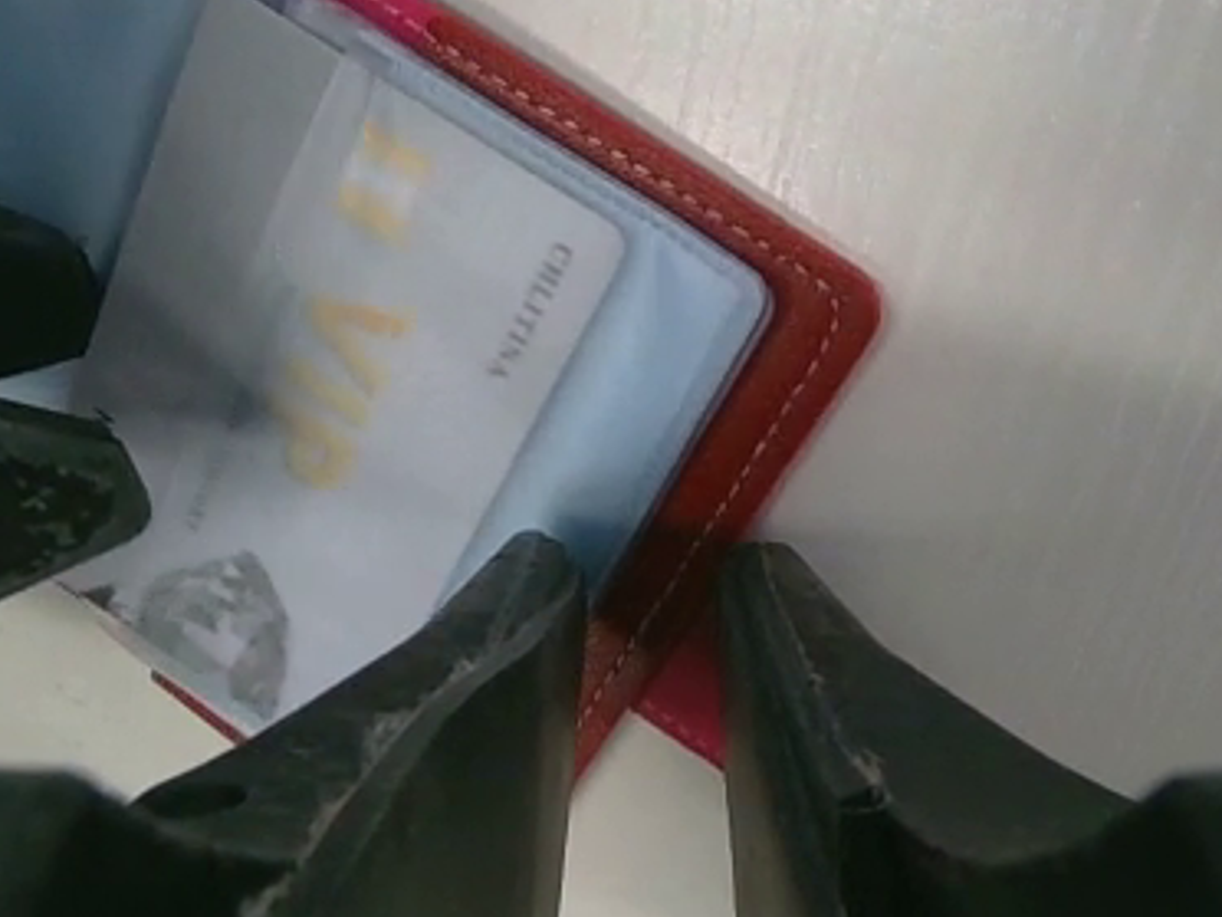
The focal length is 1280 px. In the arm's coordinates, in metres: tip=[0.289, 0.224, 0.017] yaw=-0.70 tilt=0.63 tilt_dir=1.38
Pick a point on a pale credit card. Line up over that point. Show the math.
Pale credit card: at (346, 310)
Where the gripper would land: (660, 565)
Error right in the picture ≈ -0.037 m
Error up in the picture ≈ 0.028 m
Picture right, in the arm's axes = (cos(yaw), sin(yaw)) = (cos(-0.70), sin(-0.70)) = (0.765, -0.644)
Picture up, in the arm's axes = (-sin(yaw), cos(yaw)) = (0.644, 0.765)
Move = error right · picture right + error up · picture up = -0.037 · (0.765, -0.644) + 0.028 · (0.644, 0.765) = (-0.010, 0.045) m
Goal = tip + move = (0.289, 0.224) + (-0.010, 0.045) = (0.279, 0.269) m
Distance to move = √((-0.010)² + 0.045²) = 0.046 m
Lined up to begin with (within 0.02 m)? 0.046 ≥ 0.02, so no
